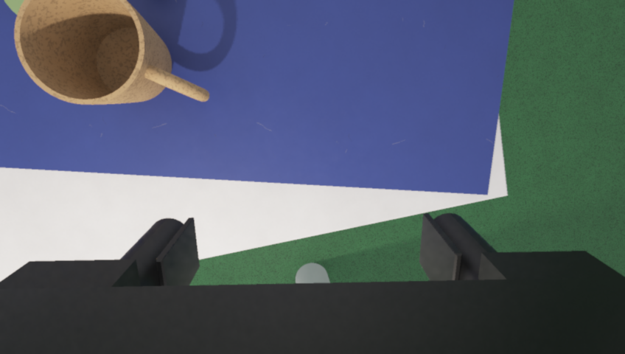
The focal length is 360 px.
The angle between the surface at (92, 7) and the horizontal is 85°.
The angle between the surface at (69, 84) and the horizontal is 85°.
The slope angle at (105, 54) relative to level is 0°.
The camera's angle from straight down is 9°.
